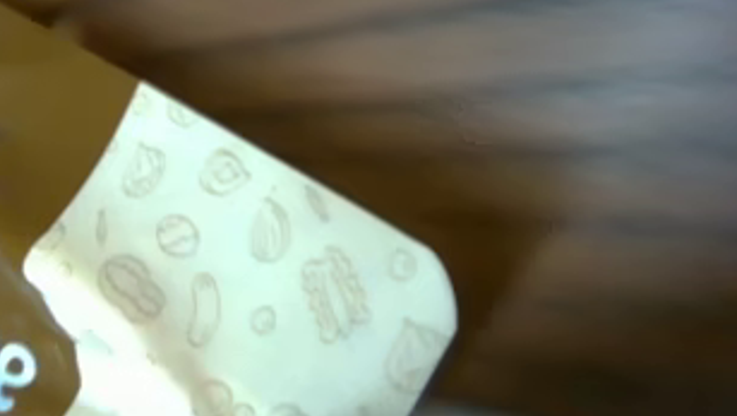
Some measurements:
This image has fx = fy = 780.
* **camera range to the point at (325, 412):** 4in
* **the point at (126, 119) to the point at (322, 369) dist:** 2in
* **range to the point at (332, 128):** 4in
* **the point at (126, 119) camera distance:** 4in
